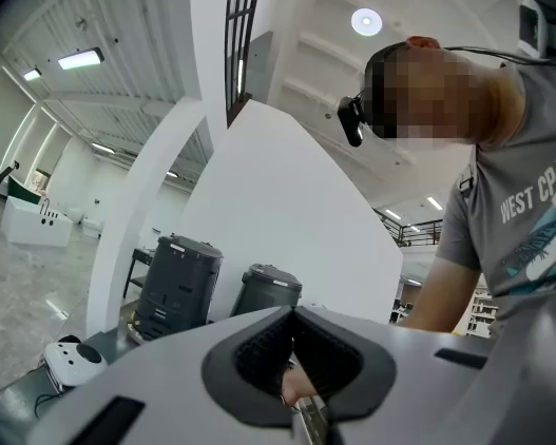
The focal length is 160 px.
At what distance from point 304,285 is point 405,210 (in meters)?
7.61

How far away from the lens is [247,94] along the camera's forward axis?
262.5cm

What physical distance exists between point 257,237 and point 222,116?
5.670 feet

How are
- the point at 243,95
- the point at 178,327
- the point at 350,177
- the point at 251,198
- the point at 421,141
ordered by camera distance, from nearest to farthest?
the point at 178,327
the point at 251,198
the point at 243,95
the point at 421,141
the point at 350,177

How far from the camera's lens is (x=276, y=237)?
2.21 metres

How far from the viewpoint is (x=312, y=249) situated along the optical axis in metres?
2.31

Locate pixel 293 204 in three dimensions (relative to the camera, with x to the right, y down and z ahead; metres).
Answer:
(0.234, -0.277, 2.353)

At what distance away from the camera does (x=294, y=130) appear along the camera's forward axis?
260.2 centimetres

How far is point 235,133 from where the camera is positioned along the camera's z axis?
2.35 m

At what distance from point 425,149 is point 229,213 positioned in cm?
651.2

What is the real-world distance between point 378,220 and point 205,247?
9.554 feet

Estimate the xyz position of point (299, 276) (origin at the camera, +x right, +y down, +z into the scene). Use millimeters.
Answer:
(298, 779, 2184)

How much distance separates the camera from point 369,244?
259.1cm

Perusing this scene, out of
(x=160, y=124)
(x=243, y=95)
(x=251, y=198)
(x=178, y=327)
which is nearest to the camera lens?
(x=178, y=327)

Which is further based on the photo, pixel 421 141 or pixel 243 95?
pixel 421 141

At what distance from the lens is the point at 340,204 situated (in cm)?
255.5

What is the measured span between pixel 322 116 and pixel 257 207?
472.7cm

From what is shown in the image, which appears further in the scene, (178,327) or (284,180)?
(284,180)

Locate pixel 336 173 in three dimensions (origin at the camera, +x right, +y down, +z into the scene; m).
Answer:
(1.011, -0.873, 2.644)

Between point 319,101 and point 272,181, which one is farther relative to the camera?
point 319,101

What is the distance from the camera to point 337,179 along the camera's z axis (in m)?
2.62

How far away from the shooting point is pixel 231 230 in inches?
81.73

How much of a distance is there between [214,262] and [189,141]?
2466 millimetres
